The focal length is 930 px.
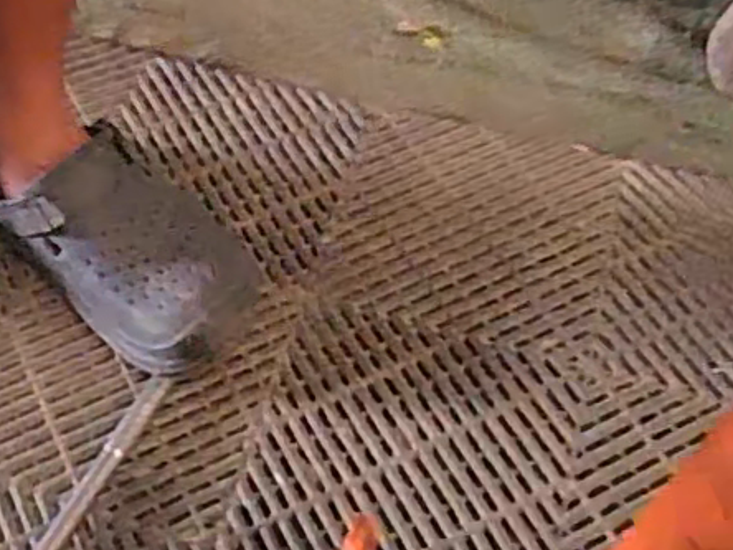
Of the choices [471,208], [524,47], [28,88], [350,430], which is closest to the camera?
[28,88]

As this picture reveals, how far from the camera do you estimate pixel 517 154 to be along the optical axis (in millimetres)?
778

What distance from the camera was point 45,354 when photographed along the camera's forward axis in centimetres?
63.5

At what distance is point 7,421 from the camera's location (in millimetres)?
604

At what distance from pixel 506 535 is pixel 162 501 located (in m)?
0.218

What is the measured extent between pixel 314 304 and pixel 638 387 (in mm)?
226

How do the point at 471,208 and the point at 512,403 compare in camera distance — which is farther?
the point at 471,208

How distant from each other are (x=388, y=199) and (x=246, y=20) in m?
0.239

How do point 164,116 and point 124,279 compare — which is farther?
point 164,116

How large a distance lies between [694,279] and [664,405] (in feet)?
0.369

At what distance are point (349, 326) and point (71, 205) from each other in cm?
21.3

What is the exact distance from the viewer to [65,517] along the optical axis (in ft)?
1.835

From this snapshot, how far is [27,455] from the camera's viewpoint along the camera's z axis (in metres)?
0.591

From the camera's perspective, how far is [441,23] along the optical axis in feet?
2.839

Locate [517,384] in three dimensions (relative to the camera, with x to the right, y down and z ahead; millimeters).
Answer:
(101, 75, 654)

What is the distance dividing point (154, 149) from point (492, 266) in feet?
0.931

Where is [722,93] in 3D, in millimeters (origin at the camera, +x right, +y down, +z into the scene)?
(280, -144, 807)

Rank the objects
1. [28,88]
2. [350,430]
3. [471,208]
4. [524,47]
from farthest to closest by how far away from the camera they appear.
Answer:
[524,47]
[471,208]
[350,430]
[28,88]

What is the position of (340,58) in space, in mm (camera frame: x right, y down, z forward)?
(-25, -188, 828)

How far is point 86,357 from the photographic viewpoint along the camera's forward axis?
0.637 metres

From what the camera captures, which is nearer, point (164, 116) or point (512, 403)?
point (512, 403)

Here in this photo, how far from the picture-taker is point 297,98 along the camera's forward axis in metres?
0.790

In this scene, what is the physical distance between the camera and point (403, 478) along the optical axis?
60.9cm
